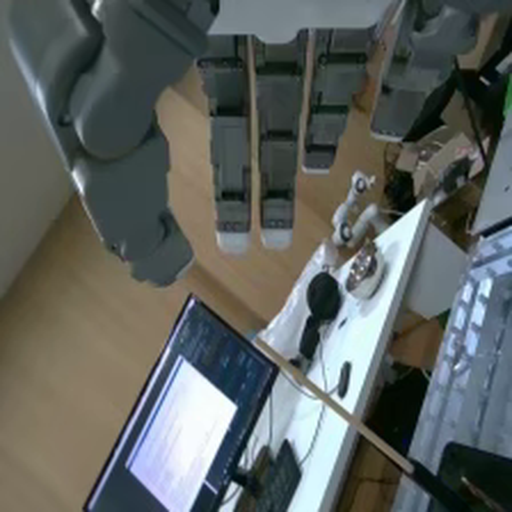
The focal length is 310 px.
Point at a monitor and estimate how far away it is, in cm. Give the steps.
Position in the image: (184, 440)
Endpoints: (136, 402), (240, 454)
Apparent span = sqrt((240 - 136)^2 + (454 - 402)^2) = 116 px
True span: about 32.8 cm
Depth = focal length * true span / apparent span = 310 * 32.8 / 116 = 87.7 cm
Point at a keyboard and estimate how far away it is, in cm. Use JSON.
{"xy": [282, 483], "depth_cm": 70.4}
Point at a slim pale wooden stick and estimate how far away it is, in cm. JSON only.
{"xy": [371, 437], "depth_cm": 22.6}
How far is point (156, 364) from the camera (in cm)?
94.2
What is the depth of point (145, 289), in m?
2.653
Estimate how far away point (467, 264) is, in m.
0.358
